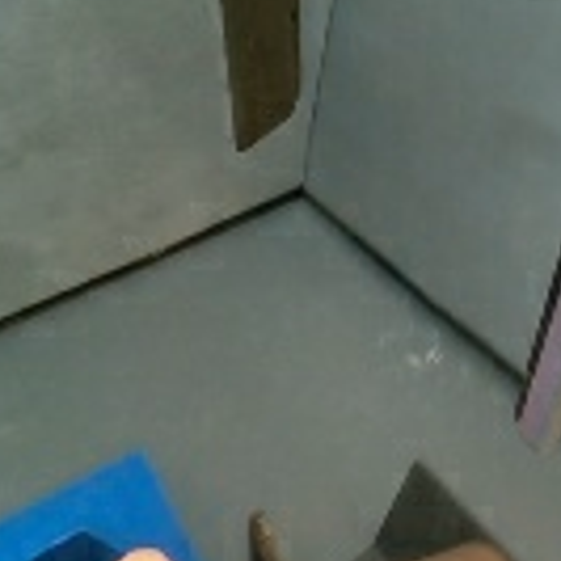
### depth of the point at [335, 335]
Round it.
Approximately 18in.

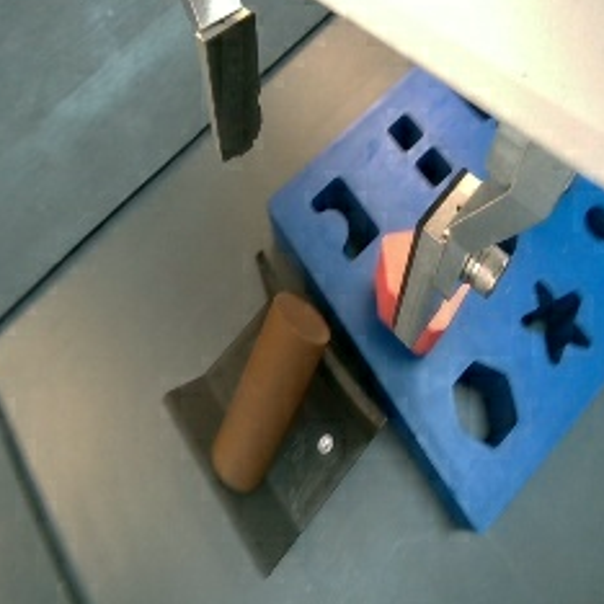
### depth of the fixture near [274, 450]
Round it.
Approximately 11in.

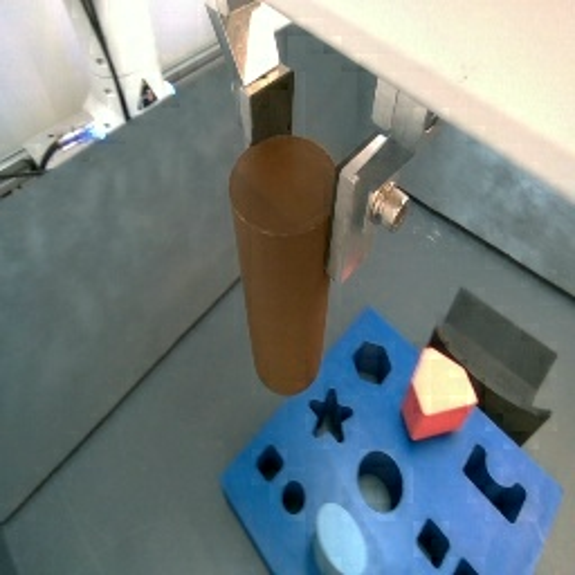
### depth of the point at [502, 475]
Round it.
Approximately 13in.

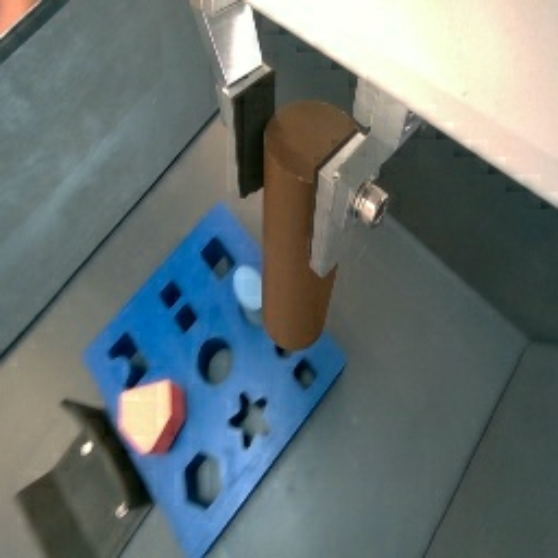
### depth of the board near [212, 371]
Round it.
Approximately 17in.

